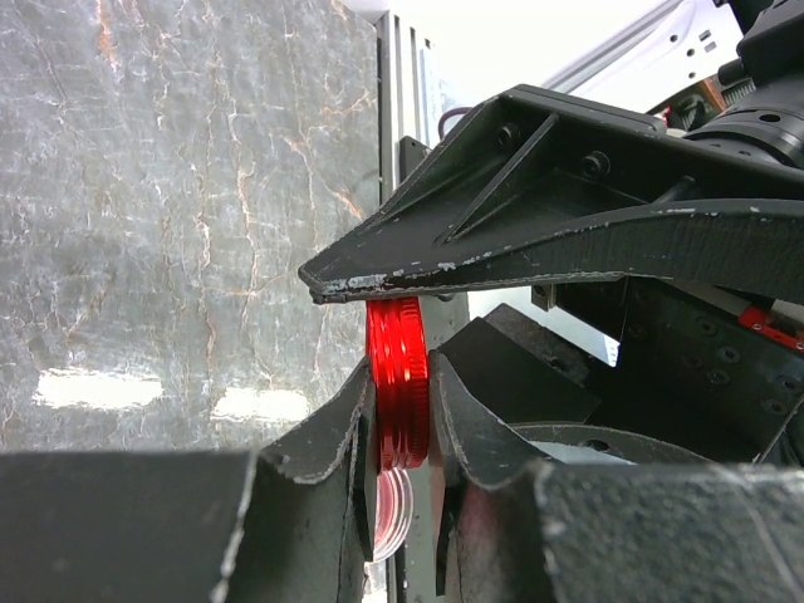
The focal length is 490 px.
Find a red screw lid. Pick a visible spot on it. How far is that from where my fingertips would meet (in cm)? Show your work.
Where the fingertips would meet: pixel (403, 365), depth ≈ 14.9 cm
Red screw lid: pixel (395, 329), depth ≈ 12.5 cm
Ahead = object depth - fingertip depth = 12.5 - 14.9 = -2.4 cm
Right of the fingertips ≈ -0.2 cm
Down from the fingertips ≈ -1.2 cm
Straight-line distance = sqrt(ahead^2 + right^2 + down^2) = sqrt((-2.4)^2 + (-0.2)^2 + (-1.2)^2) = 2.7 cm
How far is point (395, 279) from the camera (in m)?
0.120
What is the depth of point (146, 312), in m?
0.339
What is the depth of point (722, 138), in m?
0.158
